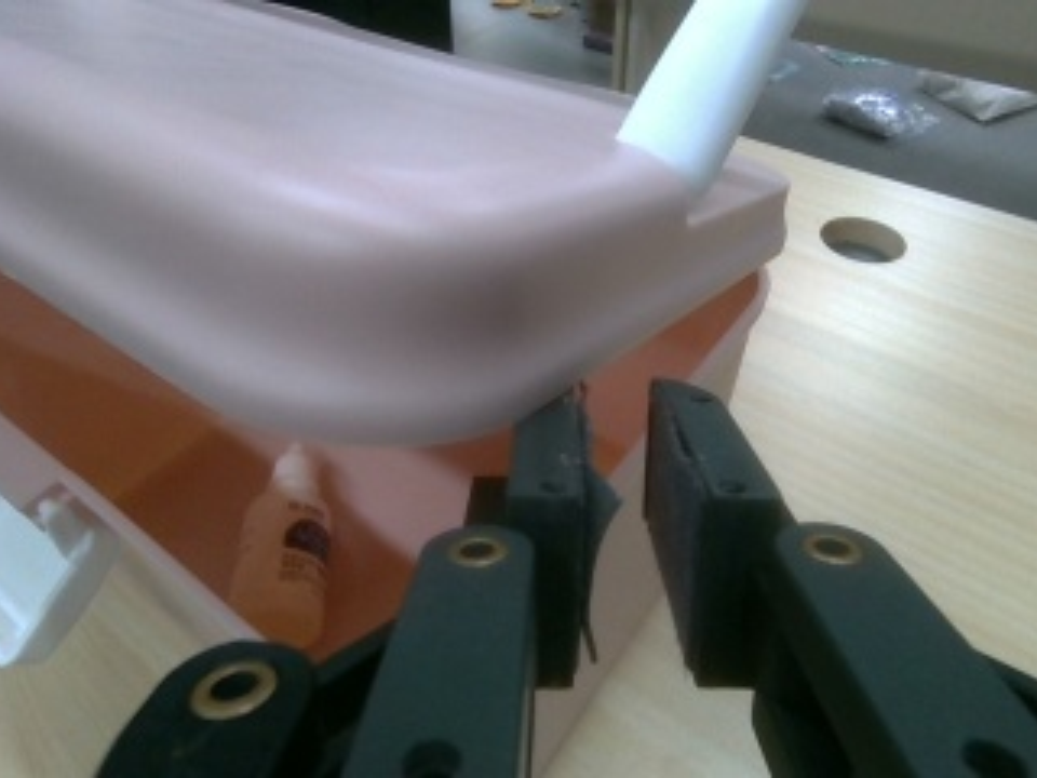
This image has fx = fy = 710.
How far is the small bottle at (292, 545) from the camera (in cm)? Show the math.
Actual size ≈ 3.0 cm
Opposite edges: (240, 540), (327, 549)
Size in pixels = √((327 - 240)² + (549 - 540)²) = 87 px
Depth = focal length · actual size / size in pixels = 710 · 3.0 / 87 = 24.5 cm
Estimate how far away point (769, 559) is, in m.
0.070
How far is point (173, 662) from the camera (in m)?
0.242
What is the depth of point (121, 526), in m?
0.132
